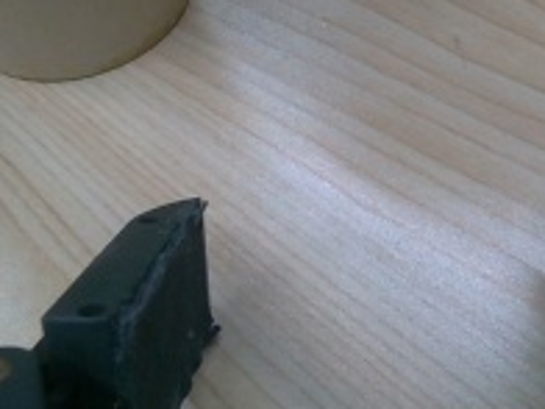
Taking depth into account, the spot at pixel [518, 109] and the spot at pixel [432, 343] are 5.5 centimetres apart.
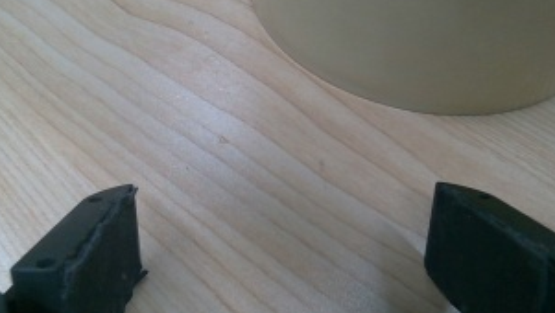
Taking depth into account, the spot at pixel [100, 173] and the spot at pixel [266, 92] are 5.8 centimetres apart.
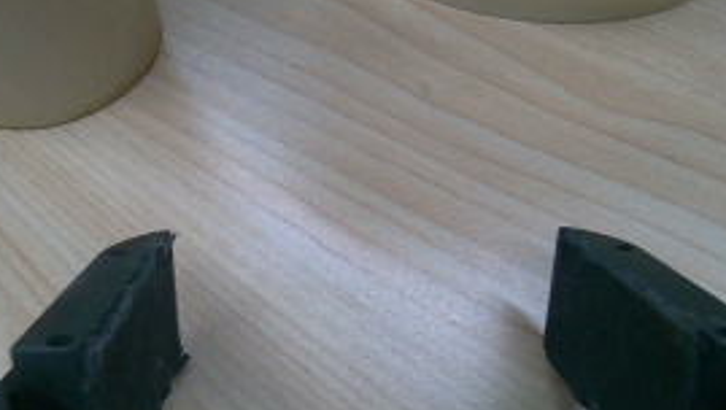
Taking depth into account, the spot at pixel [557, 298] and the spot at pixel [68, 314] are 6.7 centimetres apart.
